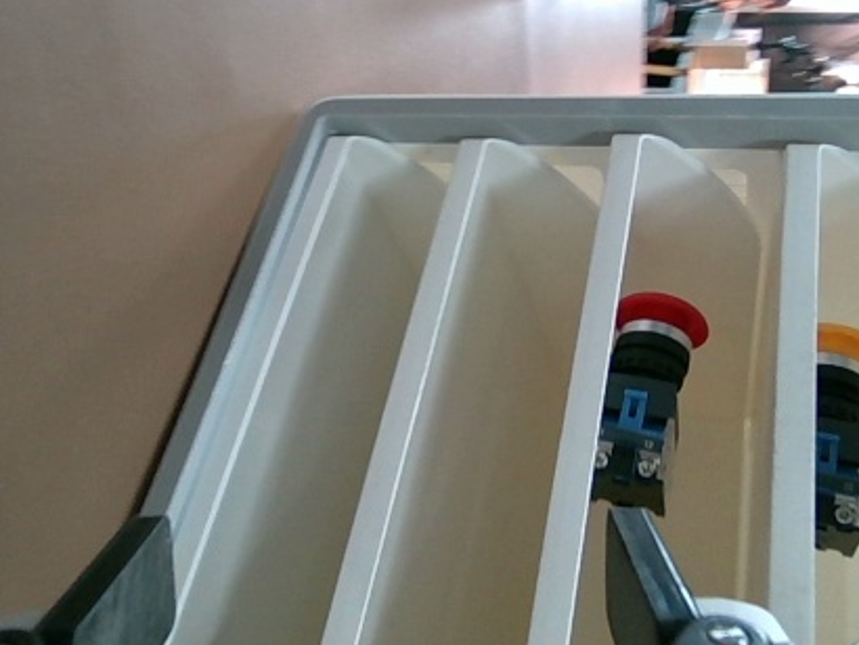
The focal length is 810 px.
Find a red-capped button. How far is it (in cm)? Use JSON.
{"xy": [648, 401], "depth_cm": 29.0}
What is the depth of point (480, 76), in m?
0.62
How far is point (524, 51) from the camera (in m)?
0.73
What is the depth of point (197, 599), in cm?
29.4
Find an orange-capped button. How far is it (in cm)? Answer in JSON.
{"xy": [843, 421], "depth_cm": 29.1}
